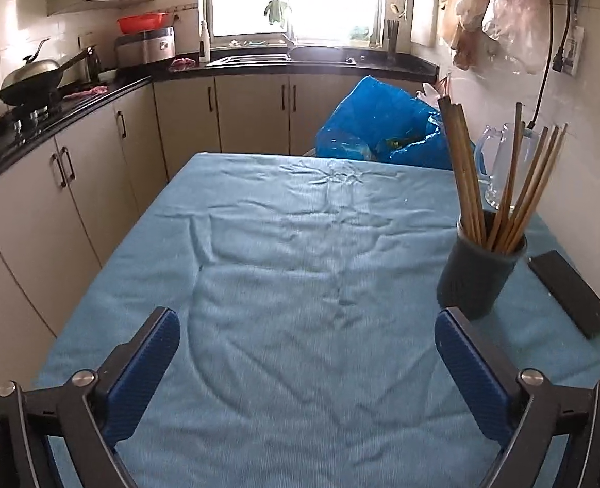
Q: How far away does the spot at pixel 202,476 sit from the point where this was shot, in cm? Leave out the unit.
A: 19.3
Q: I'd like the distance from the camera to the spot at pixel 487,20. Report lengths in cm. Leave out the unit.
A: 51.9
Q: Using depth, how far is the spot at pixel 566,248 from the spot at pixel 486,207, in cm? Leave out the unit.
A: 25.1
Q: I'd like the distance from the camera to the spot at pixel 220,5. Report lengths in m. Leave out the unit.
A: 1.618
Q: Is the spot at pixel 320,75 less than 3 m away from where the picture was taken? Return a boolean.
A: true
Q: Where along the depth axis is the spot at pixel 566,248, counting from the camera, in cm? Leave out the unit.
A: 50.9
